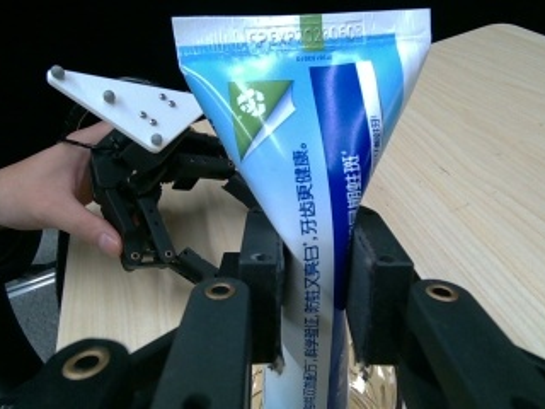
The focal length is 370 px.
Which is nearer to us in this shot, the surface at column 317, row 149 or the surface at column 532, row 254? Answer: the surface at column 317, row 149
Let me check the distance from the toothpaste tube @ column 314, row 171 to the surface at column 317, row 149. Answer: 5 millimeters
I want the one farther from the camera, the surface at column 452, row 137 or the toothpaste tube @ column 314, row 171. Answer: the surface at column 452, row 137
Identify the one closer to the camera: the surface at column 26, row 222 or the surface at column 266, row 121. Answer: the surface at column 266, row 121
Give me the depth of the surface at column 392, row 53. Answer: 79 millimeters
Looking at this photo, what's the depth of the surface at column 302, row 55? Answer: 77 millimeters
